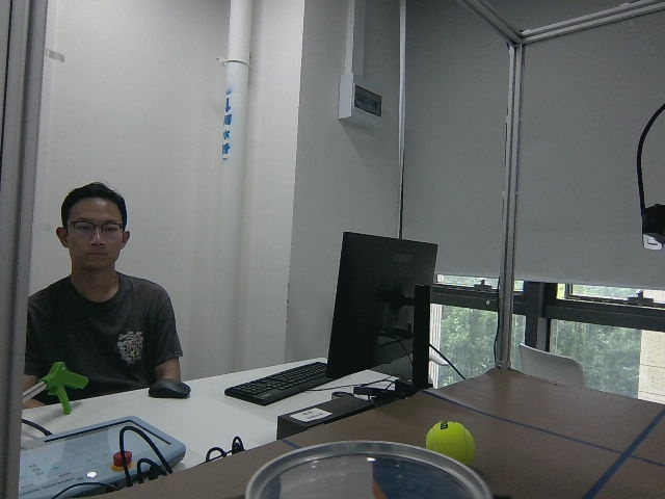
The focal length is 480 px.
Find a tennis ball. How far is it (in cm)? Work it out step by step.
Position in the image: (449, 437)
Edges: (429, 430), (475, 449)
Apparent span = sqrt((475 - 429)^2 + (449 - 430)^2) = 50 px
Physical span: about 6.7 cm
Depth = focal length * physical span / apparent span = 480 * 6.7 / 50 = 64.3 cm
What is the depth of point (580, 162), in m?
2.450
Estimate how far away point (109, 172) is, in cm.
233.9
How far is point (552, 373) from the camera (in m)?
1.921
